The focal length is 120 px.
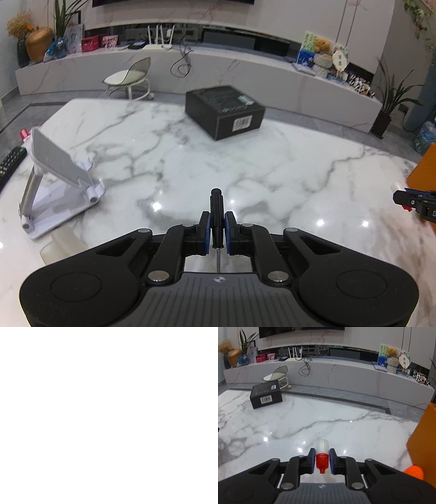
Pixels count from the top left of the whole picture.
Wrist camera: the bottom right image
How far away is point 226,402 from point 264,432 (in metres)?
0.314

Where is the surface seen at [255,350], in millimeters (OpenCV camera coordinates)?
(-1143, -1088, 1506)

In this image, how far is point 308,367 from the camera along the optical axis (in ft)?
4.276

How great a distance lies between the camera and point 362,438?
253 mm

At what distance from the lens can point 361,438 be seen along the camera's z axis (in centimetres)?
25.1

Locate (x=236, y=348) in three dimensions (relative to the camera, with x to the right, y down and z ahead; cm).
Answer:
(-169.9, -132.6, 150.2)

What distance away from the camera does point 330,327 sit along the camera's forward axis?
43.33 inches

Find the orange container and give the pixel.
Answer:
(432, 442)

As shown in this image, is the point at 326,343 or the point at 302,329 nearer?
the point at 302,329

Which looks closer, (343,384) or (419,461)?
(419,461)

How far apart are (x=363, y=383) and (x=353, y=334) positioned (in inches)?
24.31

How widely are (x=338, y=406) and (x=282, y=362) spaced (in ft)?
4.326

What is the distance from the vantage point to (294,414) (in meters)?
0.314

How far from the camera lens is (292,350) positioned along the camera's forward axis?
4.607ft

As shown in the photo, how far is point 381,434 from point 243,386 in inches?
79.13

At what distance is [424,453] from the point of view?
16.4cm

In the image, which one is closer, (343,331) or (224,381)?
(343,331)

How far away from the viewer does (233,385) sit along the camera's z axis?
5.401ft

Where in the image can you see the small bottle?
[322, 455]
